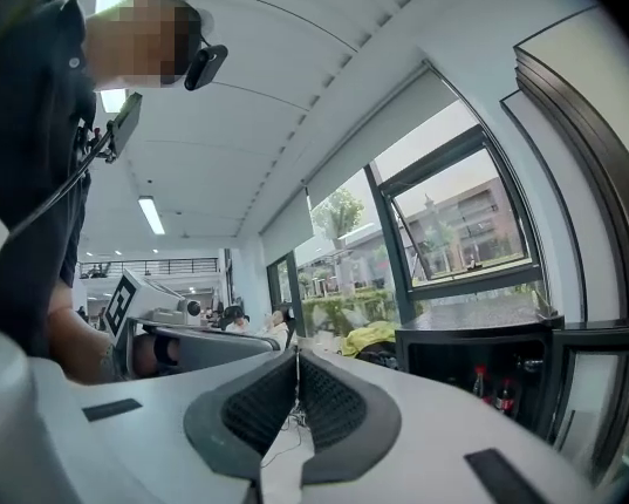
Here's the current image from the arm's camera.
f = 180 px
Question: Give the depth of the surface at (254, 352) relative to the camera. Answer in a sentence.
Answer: The picture puts the surface at (254, 352) at a depth of 0.11 meters.

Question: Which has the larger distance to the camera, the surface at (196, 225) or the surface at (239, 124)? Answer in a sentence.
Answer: When the surface at (196, 225) and the surface at (239, 124) are compared by camera distance, the farther is the surface at (196, 225).

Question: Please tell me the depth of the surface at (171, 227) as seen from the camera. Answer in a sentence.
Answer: The depth at the surface at (171, 227) is 2.82 meters.

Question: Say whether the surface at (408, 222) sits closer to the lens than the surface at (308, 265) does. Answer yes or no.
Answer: Yes.

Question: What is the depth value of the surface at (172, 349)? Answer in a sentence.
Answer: The z-distance from the camera to the surface at (172, 349) is 0.10 meters.

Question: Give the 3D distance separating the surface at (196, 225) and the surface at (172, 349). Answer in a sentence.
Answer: A string stretched from the surface at (196, 225) to the surface at (172, 349) would measure 3.73 meters.

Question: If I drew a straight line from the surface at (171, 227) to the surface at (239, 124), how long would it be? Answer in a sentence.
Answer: As the crow flies, the surface at (171, 227) to the surface at (239, 124) is 2.58 meters.

